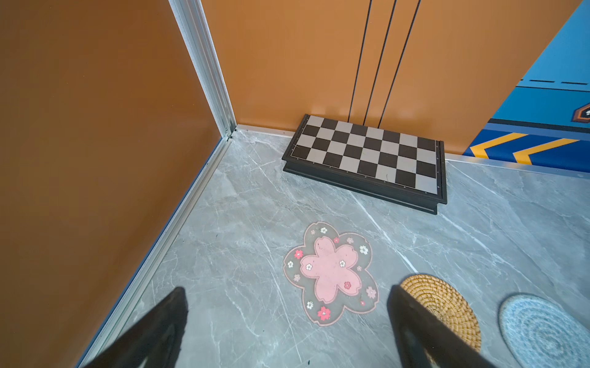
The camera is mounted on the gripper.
Estimate the camera's range to the spot at pixel <197, 70>. No need to be exact. Write numbers in words.
=> Four hundred seventy-nine millimetres
Could you work out the distance between the spot at pixel <203, 158> and the spot at pixel <203, 291>? No need to be exact. Write numbers in words.
=> Three hundred twenty-eight millimetres
How far into the scene is the spot at pixel <203, 158>, counting from the camera? No need to be exact. Write numbers in words.
=> Five hundred fifty-nine millimetres
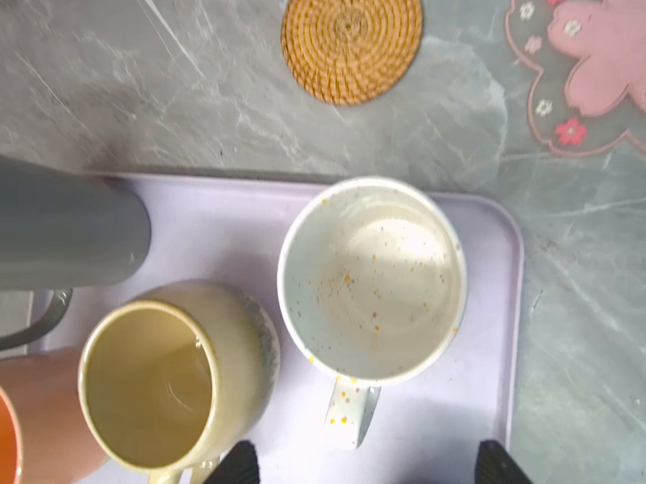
Estimate the camera's range to the spot at pixel <378, 240>. No need to be exact. Write numbers in words.
=> Two hundred sixty millimetres
Could you work out the distance between the spot at pixel <644, 108> and the spot at pixel <378, 240>? No need to be exact. Write numbers in words.
=> One hundred ninety millimetres
How far into the scene is the spot at pixel <225, 437>, counting from the camera? No need to be exact. Write numbers in words.
=> Two hundred ten millimetres
